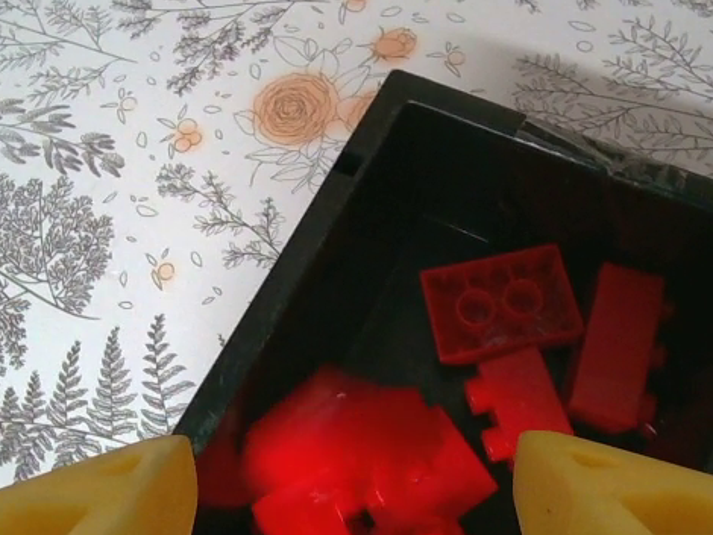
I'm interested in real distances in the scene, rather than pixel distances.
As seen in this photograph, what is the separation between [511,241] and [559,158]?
2.48 inches

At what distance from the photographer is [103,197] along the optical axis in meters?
0.270

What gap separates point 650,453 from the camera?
173 millimetres

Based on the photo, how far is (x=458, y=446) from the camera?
0.187m

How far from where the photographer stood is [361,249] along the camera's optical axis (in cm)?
19.2

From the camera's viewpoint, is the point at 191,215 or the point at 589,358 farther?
the point at 191,215

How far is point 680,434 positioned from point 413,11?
0.702ft

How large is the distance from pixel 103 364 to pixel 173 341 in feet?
0.101

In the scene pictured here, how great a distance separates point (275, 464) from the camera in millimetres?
183

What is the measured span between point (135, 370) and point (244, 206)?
81mm

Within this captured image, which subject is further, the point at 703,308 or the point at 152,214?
the point at 152,214

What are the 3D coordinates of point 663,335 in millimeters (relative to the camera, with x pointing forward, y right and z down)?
(188, 97, 21)

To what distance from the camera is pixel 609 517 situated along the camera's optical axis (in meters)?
0.066

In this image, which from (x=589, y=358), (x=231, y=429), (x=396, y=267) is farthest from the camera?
(x=396, y=267)

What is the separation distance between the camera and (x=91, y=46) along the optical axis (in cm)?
30.4

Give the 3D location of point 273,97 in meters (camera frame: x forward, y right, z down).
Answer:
(0.274, -0.039, -0.080)

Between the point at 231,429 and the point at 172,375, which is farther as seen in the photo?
the point at 172,375

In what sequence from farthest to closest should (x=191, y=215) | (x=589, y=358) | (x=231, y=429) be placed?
(x=191, y=215), (x=589, y=358), (x=231, y=429)

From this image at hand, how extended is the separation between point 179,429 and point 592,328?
12.6 cm

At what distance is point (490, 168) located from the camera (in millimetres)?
183

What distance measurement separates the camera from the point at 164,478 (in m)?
0.082

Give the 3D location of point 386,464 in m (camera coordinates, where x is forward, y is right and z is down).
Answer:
(0.181, 0.009, 0.059)

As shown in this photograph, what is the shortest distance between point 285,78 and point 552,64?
0.399 feet
